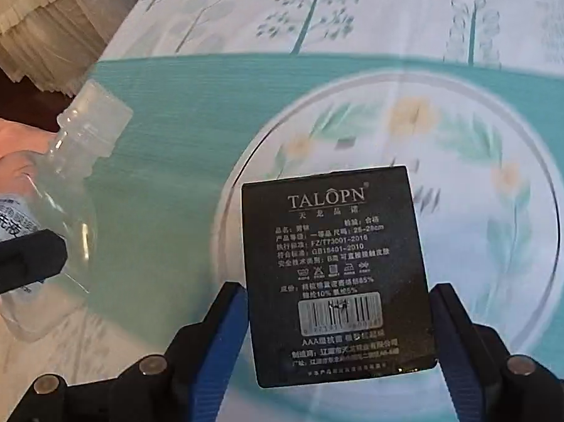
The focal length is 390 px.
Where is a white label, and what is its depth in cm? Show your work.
Position in the image: (340, 313)
Edges: (300, 319), (381, 309)
Size in pixels = sqrt((381 - 300)^2 + (319 - 309)^2) = 82 px
Real size: about 2.7 cm
Distance from the camera = focal length * real size / size in pixels = 390 * 2.7 / 82 = 12.8 cm
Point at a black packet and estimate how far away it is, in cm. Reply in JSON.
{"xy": [333, 257], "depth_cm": 13.0}
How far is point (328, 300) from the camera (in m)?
0.124
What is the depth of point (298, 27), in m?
0.296
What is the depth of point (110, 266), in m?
0.239
